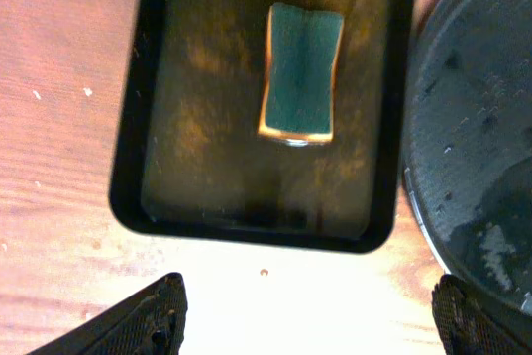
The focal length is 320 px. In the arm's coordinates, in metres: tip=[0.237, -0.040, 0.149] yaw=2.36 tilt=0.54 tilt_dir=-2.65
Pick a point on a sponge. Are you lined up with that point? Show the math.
Sponge: pixel (302, 31)
Spot straight below the gripper: (276, 236)
Offset right in the image: about 0.015 m
Offset up in the image: about 0.143 m
Image right, in the arm's axes = (cos(yaw), sin(yaw)) = (cos(2.36), sin(2.36)) = (-0.710, 0.704)
Image up, in the arm's axes = (-sin(yaw), cos(yaw)) = (-0.704, -0.710)
Move = offset right * image right + offset up * image up = 0.015 * (-0.710, 0.704) + 0.143 * (-0.704, -0.710) = (-0.111, -0.091) m
Target = tip + move = (0.237, -0.040) + (-0.111, -0.091) = (0.126, -0.131) m
Distance to move = sqrt((-0.111)^2 + (-0.091)^2) = 0.144 m
Lined up (within 0.02 m)? 0.144 >= 0.02, so no
